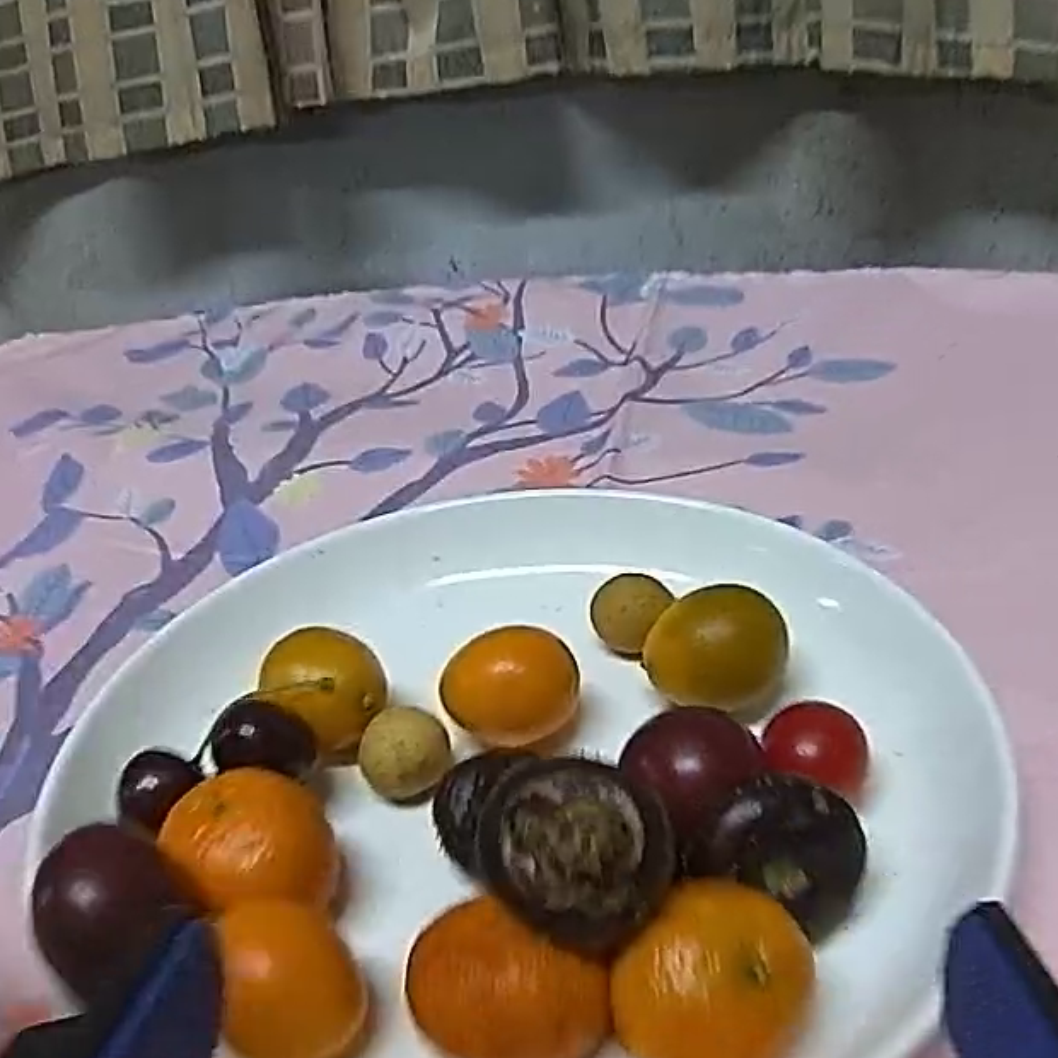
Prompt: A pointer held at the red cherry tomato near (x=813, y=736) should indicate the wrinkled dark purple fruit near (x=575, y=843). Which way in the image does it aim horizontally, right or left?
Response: left

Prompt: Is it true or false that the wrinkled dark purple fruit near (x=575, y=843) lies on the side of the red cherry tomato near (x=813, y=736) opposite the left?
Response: false

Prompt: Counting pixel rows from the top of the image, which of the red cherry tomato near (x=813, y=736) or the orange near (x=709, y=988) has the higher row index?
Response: the orange

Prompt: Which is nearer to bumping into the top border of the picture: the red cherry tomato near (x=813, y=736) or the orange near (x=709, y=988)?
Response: the red cherry tomato

